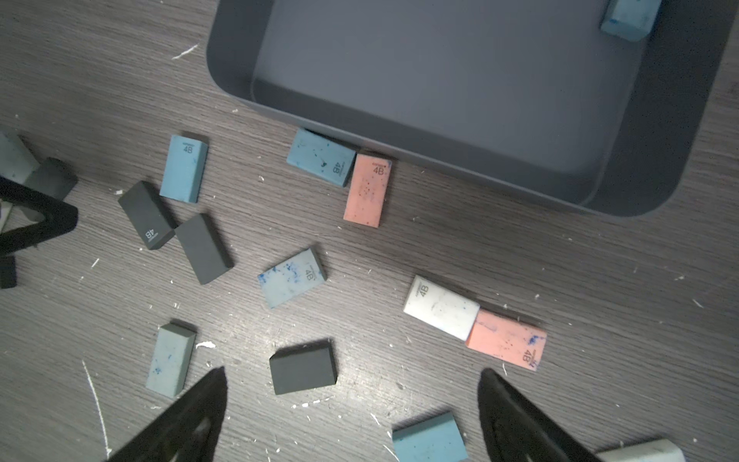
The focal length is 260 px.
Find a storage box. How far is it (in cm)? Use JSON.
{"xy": [440, 79], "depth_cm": 18.0}
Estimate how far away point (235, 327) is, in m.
0.199
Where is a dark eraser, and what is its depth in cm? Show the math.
Pixel: (301, 370)
Edges: (270, 372), (335, 360)
Apparent span = sqrt((335 - 270)**2 + (372 - 360)**2) = 66 px
Physical span ~ 4.7 cm
Depth = focal length * physical span / apparent span = 260 * 4.7 / 66 = 18.5 cm
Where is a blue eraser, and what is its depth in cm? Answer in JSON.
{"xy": [428, 439], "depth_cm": 17.2}
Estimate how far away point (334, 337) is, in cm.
18.9
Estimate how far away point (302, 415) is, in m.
0.191
